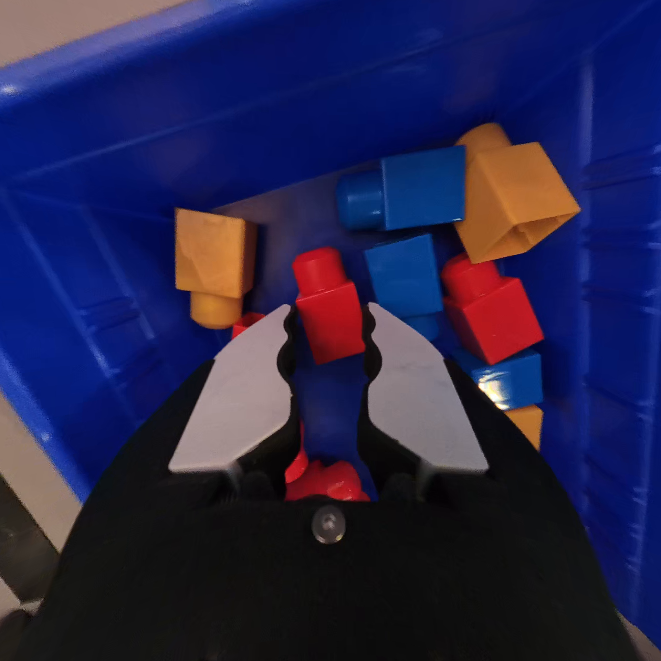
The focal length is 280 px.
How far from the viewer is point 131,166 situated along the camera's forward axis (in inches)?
3.68

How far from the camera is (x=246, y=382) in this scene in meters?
0.083

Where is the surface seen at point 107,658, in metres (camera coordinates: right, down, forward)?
(-0.029, 0.043, 0.036)

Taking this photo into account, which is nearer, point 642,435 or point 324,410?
point 642,435

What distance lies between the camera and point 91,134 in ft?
0.239

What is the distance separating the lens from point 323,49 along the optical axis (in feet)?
0.217

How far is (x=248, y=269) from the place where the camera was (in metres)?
0.148

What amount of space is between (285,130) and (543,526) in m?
0.129

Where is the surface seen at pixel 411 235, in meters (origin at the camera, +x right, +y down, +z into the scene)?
(0.043, -0.050, 0.146)

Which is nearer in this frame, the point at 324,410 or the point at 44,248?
the point at 44,248

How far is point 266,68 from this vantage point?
6.8 cm

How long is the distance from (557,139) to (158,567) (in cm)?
18.4

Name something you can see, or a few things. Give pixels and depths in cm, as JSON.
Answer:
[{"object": "orange block", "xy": [515, 200], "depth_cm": 11.2}, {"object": "blue block", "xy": [407, 193], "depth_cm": 12.6}, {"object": "red block", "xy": [493, 314], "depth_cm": 14.6}, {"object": "blue bin", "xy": [250, 125], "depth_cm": 8.9}]

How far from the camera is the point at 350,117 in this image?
10.0cm

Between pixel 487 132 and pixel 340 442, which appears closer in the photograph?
pixel 487 132

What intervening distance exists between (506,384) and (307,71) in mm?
168

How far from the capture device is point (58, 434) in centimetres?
8.3

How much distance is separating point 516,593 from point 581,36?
149 millimetres
